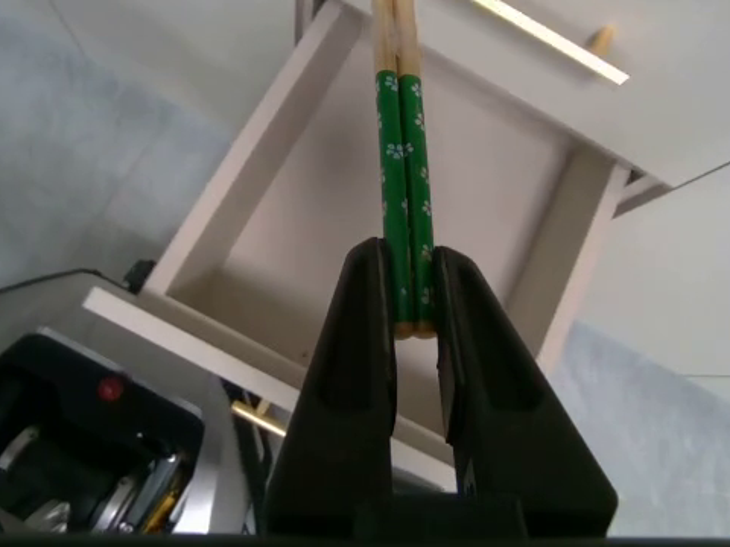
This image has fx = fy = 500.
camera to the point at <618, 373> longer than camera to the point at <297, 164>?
yep

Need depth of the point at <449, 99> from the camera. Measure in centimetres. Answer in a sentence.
It's 66.5 cm away.

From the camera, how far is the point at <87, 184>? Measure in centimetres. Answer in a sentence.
I'd estimate 98.1 cm.

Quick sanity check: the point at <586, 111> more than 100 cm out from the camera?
nope

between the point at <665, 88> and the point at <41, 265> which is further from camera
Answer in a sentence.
The more distant is the point at <41, 265>.

